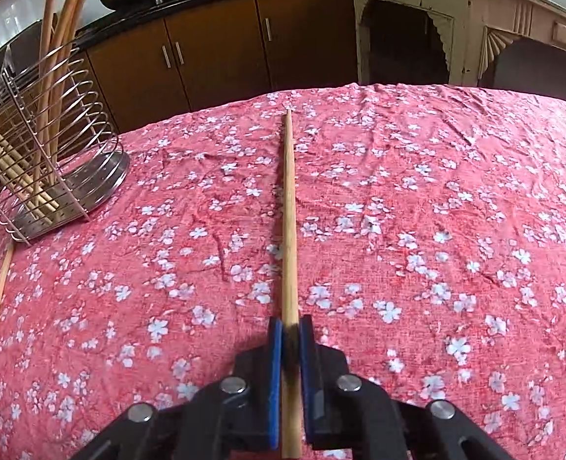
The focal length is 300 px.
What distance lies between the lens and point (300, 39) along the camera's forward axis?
109.8 cm

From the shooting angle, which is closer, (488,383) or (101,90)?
(488,383)

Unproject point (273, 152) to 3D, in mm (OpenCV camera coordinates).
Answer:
(-7, -59, 224)

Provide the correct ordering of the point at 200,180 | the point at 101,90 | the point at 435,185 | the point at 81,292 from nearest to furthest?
the point at 81,292, the point at 435,185, the point at 200,180, the point at 101,90

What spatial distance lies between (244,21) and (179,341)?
4.129ft

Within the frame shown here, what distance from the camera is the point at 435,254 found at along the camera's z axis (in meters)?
0.144

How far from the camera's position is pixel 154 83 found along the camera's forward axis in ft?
3.678

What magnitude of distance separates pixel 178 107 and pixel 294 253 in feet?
4.312

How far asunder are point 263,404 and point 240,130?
0.756 ft

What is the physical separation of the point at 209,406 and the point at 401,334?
3.46 inches

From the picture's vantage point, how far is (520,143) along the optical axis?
0.214 meters

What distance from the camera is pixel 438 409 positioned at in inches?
2.31

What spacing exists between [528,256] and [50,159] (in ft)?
1.081

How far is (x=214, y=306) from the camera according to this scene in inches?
5.51

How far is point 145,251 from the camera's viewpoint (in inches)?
6.75

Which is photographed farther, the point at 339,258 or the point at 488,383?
the point at 339,258

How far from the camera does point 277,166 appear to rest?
21.1cm

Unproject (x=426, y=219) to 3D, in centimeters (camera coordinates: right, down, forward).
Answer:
(8.3, -0.7, 16.3)

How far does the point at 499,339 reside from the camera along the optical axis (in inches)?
4.17

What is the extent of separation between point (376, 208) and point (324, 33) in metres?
1.240

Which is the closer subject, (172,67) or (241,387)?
(241,387)

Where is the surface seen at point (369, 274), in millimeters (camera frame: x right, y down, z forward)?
(42, 21, 141)

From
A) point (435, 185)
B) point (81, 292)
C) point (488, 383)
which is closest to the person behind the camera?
point (488, 383)
